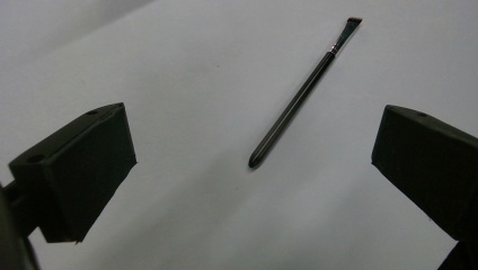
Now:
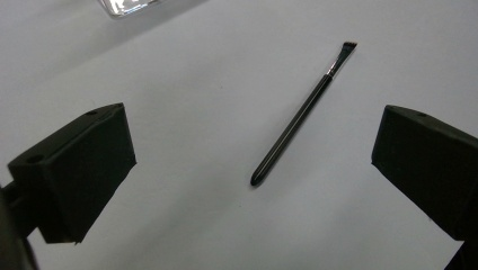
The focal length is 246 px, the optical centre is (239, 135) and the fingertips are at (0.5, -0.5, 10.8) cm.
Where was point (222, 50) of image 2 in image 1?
[220, 27]
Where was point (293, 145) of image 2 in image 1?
[293, 126]
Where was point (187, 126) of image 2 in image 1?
[183, 107]
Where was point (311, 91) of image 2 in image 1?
[312, 69]
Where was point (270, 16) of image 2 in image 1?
out of view
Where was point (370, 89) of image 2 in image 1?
[375, 67]
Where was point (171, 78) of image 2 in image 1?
[166, 57]
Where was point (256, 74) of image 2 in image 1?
[255, 52]
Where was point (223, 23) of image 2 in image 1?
out of view
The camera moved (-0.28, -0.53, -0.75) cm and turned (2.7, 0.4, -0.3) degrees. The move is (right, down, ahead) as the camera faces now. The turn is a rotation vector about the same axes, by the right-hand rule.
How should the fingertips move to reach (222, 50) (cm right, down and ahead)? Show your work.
In image 1: (220, 27)
Lens distortion: small
Without the rotation = (220, 27) rotated by (-2.7, -0.4, 0.3) degrees = (219, 40)
Parallax in y = 40 - 50 = -10 px
Pixels from centre = 40 - 135 = -95 px
Depth = (focal length * move down - pixels from centre * move ahead) / parallax = (246 * (-0.53) - (-95) * (-0.75)) / (-10) = (-130.38 - 71.25) / (-10) = -201.63 / (-10) = 20.2 cm
Right of the camera = (x - centre x) * depth / focal length = (222 - 239) * 20.2 / 246 = -1.4 cm
Down from the camera = (y - centre y) * depth / focal length = (50 - 135) * 20.2 / 246 = -7.0 cm
From the fingertips = (right, down, depth) - fingertips = (-1.4, -7.0, 20.2) - (0.5, -0.5, 10.8) = (-1.9, -6.5, 9.4) cm
Between the fingers? no
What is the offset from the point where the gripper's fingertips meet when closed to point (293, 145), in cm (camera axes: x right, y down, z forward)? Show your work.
In image 1: (293, 126)
Lens distortion: small
Without the rotation = (293, 126) rotated by (-2.7, -0.4, 0.3) degrees = (291, 138)
Parallax in y = 138 - 145 = -7 px, too small to triangulate
Depth by eye ~ 16.7 cm
Right of the camera = (x - centre x) * depth / focal length = (293 - 239) * 16.7 / 246 = 3.7 cm
Down from the camera = (y - centre y) * depth / focal length = (145 - 135) * 16.7 / 246 = 0.7 cm
From the fingertips = (right, down, depth) - fingertips = (3.7, 0.7, 16.7) - (0.5, -0.5, 10.8) = (3.2, 1.2, 5.9) cm
Between the fingers? no
